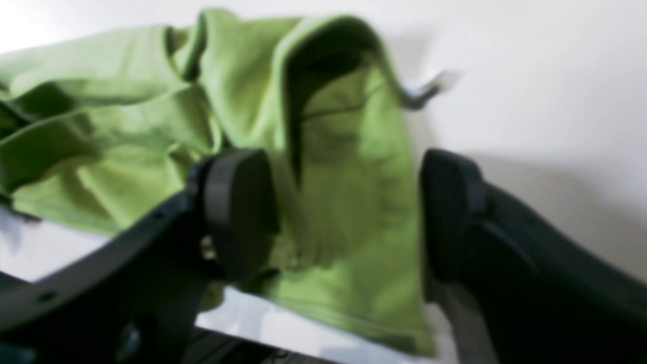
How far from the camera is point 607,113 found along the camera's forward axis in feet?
0.34

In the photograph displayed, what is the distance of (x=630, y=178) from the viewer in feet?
0.33

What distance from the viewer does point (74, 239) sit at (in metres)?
0.23

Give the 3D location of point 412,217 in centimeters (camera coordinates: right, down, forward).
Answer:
(3.1, 1.2, 10.6)

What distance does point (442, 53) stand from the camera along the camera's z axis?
0.12 m

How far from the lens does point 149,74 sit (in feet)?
0.49

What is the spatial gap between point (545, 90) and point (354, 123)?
0.231ft

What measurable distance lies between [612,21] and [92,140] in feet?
0.74

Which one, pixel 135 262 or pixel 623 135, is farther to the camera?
pixel 623 135

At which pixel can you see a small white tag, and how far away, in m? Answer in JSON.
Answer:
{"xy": [432, 88], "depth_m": 0.126}

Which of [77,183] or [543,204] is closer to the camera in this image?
[543,204]

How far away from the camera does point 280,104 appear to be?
0.345 ft

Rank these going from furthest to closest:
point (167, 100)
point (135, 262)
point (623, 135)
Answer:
point (167, 100)
point (623, 135)
point (135, 262)

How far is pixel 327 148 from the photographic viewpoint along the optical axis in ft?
0.41

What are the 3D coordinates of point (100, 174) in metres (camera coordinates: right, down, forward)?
(-0.110, -0.003, 0.162)

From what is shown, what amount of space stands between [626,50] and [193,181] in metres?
0.14

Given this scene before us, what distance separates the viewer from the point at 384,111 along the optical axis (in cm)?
11.6

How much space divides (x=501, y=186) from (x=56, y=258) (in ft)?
0.96
